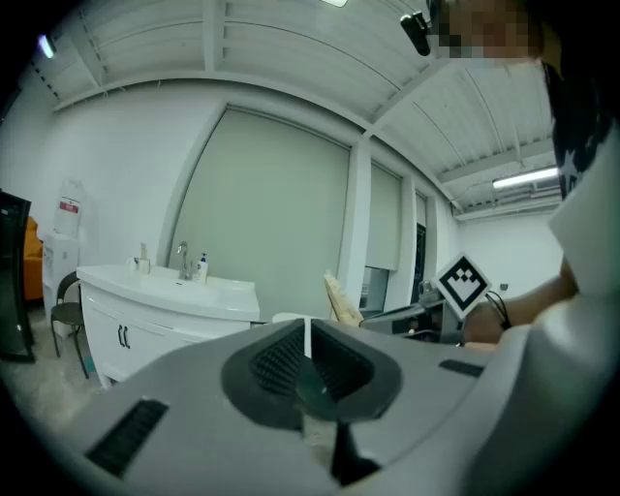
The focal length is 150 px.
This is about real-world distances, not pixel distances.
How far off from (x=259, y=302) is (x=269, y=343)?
126.7 centimetres

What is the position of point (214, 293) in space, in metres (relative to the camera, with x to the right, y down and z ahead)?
(-0.609, 0.290, 0.822)

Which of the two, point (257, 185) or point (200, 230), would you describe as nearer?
point (200, 230)

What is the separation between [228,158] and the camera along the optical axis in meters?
1.128

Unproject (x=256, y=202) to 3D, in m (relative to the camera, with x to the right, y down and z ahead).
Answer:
(-0.472, -0.400, 1.223)

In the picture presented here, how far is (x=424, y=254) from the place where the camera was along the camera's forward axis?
238.2 centimetres

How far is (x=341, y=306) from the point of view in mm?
230

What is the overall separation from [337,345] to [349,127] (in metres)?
2.203

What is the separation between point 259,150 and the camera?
124.5 cm

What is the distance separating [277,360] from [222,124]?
189.2cm

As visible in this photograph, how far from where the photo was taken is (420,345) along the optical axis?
0.056 metres

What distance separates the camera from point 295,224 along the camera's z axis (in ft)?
4.462

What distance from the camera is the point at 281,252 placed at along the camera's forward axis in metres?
1.293

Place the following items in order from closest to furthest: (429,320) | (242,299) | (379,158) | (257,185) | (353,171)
(429,320) → (242,299) → (257,185) → (353,171) → (379,158)

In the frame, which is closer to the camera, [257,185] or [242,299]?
[242,299]

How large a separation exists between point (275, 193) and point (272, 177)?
0.163 meters

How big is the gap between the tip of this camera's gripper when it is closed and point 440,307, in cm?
16.5

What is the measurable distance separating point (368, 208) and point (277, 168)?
1051mm

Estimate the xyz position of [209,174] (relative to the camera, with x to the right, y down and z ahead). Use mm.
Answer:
(-878, -645, 1062)

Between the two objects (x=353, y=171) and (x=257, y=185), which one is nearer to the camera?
(x=257, y=185)

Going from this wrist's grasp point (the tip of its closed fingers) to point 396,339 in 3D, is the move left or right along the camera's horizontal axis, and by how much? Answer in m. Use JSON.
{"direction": "right", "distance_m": 0.041}

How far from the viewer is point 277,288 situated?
1.259m

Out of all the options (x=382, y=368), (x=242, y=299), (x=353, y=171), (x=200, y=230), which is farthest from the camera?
(x=353, y=171)

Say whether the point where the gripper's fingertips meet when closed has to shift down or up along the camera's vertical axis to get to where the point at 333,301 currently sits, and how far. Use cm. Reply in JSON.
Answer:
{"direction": "down", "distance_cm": 3.8}

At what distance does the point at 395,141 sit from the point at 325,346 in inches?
95.09

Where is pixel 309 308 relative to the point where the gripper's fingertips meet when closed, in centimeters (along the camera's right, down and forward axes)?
(-0.8, 54.2, 126.1)

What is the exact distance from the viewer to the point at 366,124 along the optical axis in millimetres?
1404
